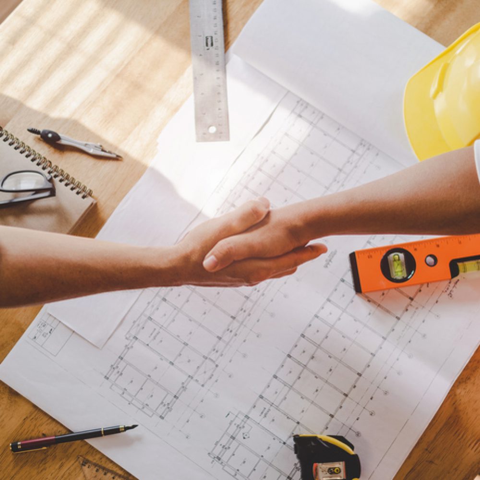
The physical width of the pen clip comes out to 3 mm.
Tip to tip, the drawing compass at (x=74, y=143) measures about 115 mm.
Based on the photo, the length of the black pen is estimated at 144 mm.
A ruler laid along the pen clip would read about 40 mm.
